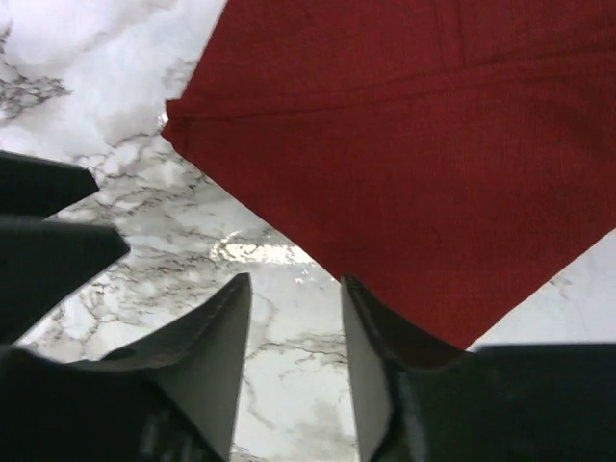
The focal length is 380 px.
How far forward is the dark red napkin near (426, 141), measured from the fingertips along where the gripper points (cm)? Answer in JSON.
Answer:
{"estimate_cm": 8.2}
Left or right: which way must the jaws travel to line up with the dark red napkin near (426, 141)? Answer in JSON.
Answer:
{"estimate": "right"}
